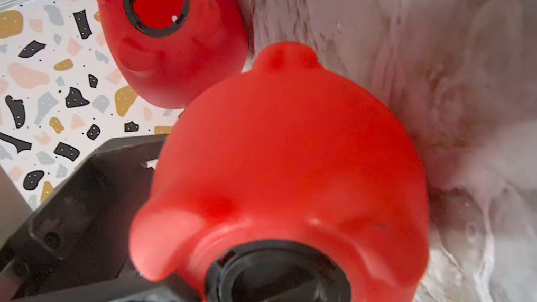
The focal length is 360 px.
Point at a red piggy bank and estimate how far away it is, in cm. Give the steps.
Location: (283, 214)
Edge pixels: (134, 220), (427, 228)
Span in the image = sqrt((427 - 134)^2 + (228 - 220)^2) = 293 px
Real span: about 7.6 cm
Depth = focal length * real span / span in the image = 360 * 7.6 / 293 = 9.3 cm
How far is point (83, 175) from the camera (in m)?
0.183
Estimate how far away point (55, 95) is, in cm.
69.1
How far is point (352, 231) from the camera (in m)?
0.087
